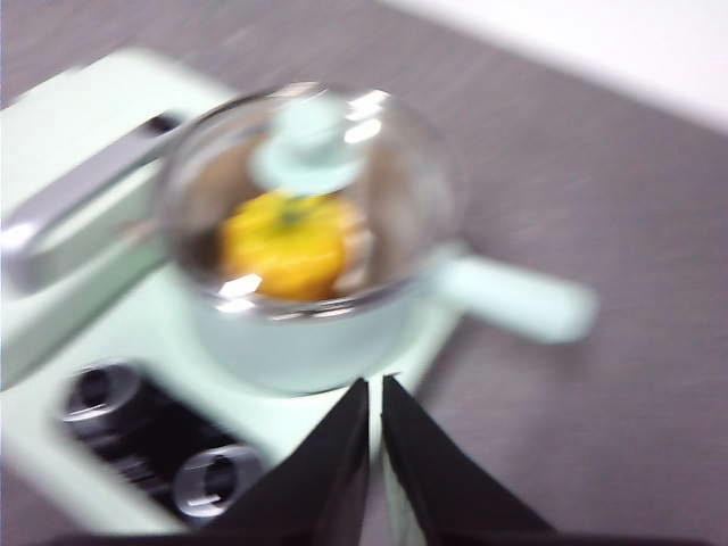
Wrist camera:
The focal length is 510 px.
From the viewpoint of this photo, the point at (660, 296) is 42.5 cm away.
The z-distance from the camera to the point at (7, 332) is 26.7 cm.
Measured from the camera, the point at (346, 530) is 8.9 cm away.
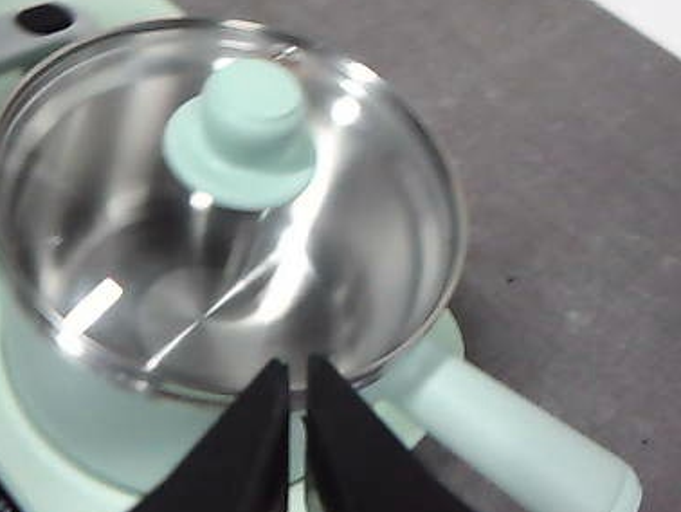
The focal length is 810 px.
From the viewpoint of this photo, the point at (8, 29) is 30.1 cm away.
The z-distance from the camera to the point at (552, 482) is 26.6 cm.
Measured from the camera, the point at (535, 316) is 45.4 cm away.
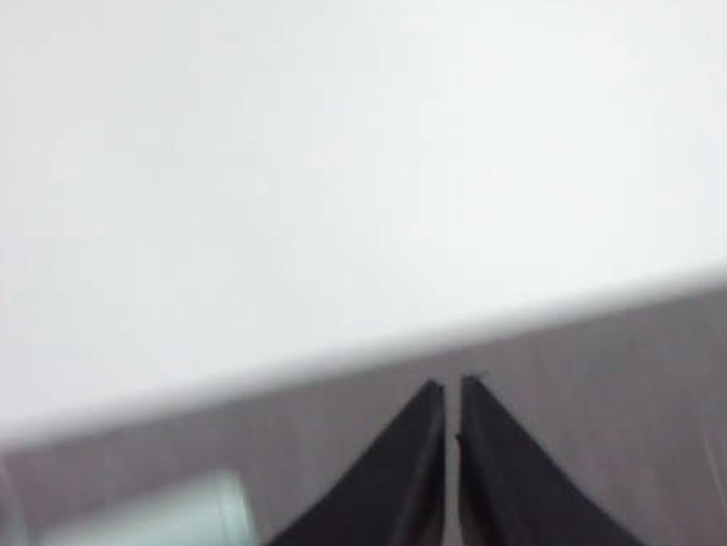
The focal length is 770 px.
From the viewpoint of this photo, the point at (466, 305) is 75.3 cm away.
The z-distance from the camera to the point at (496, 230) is 73.3 cm.
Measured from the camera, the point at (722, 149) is 69.6 cm away.
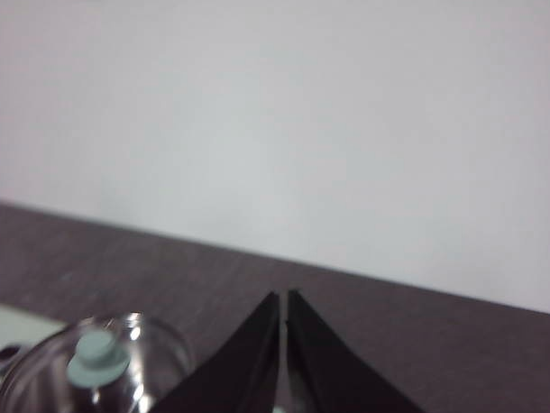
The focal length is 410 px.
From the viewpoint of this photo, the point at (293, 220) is 78.3 cm away.
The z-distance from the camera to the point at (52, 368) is 39.1 cm.
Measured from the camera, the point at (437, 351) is 61.3 cm away.
